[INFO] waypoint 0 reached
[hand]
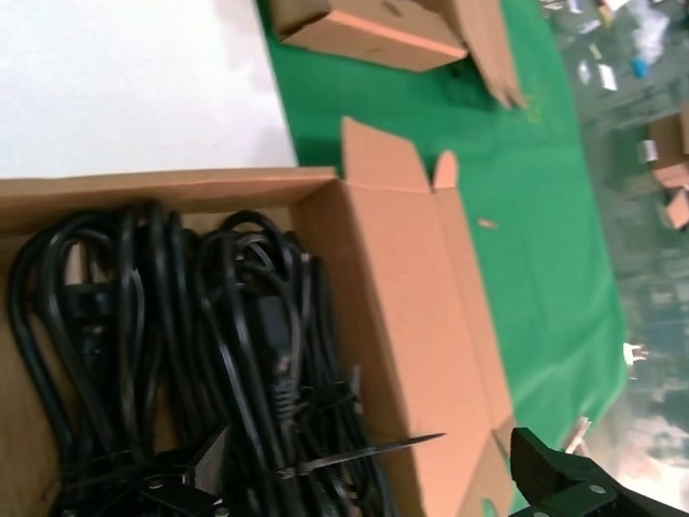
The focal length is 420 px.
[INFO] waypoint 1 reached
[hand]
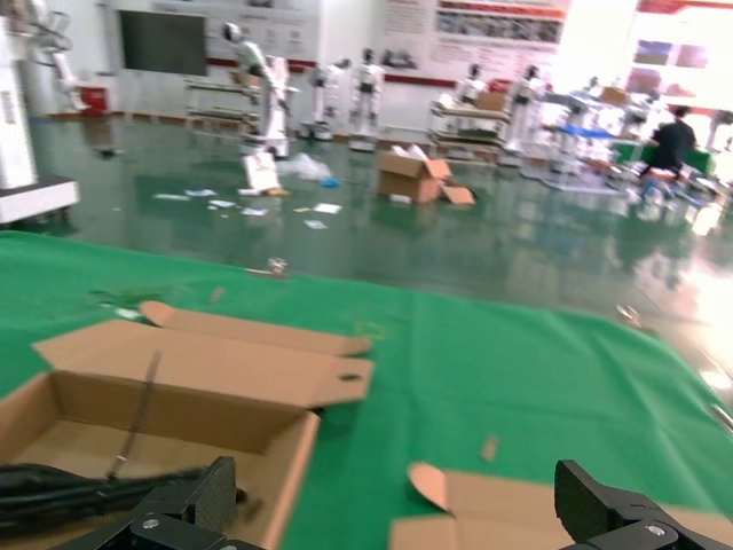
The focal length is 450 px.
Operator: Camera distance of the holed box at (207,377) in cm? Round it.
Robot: 42 cm from the camera.
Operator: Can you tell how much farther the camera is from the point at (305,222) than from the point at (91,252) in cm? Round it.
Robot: My estimate is 273 cm.
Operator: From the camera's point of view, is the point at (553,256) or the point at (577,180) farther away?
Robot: The point at (577,180), by depth.
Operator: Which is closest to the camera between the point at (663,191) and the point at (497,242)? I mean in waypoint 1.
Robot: The point at (497,242), by the look of it.
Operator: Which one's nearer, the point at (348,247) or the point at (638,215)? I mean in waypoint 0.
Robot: Going with the point at (348,247).
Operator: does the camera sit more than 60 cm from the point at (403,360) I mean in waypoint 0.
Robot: No.
